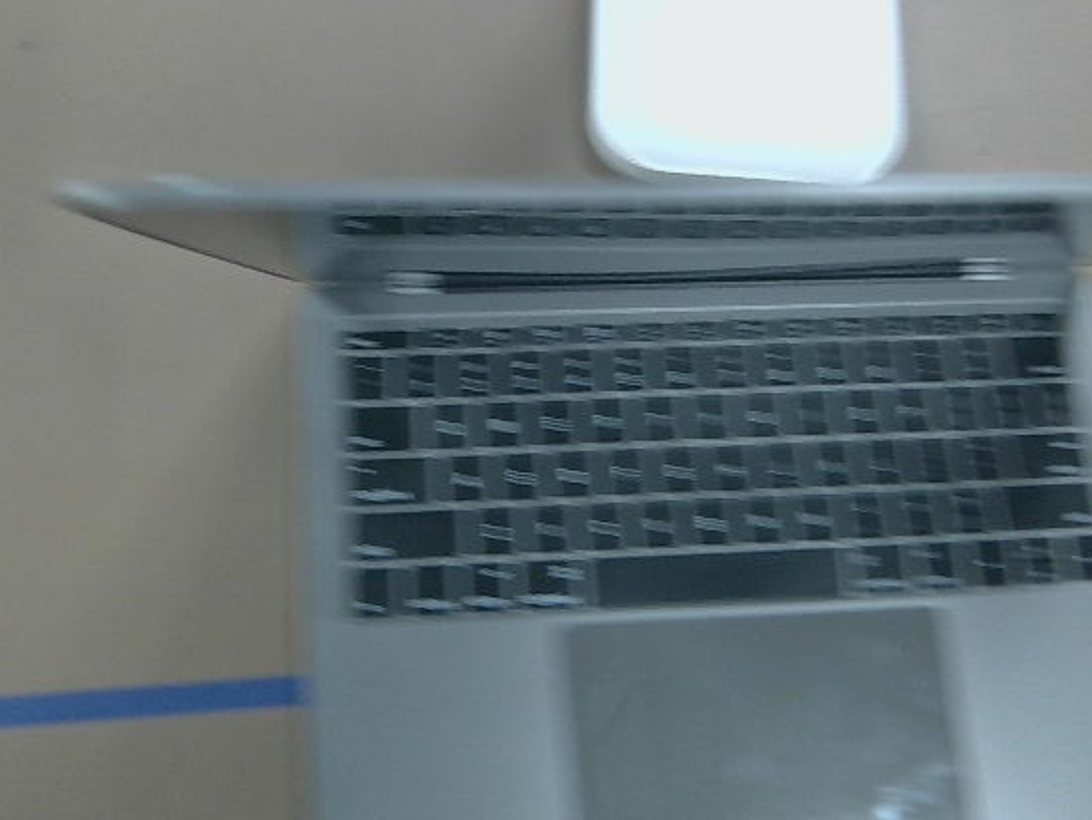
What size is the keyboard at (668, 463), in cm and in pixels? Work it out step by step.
Real span ~ 26.0 cm
Edges: (349, 474), (1085, 450)
Span in the image = sqrt((1085 - 349)**2 + (474 - 450)**2) = 736 px
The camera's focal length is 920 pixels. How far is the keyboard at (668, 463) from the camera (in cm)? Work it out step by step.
Depth = focal length * real span / span in the image = 920 * 26.0 / 736 = 32.5 cm
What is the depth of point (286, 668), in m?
0.313
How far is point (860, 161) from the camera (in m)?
0.343
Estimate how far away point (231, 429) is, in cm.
32.7
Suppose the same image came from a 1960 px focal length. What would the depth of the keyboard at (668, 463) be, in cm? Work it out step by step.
Depth = focal length * real span / span in the image = 1960 * 26.0 / 736 = 69.2 cm
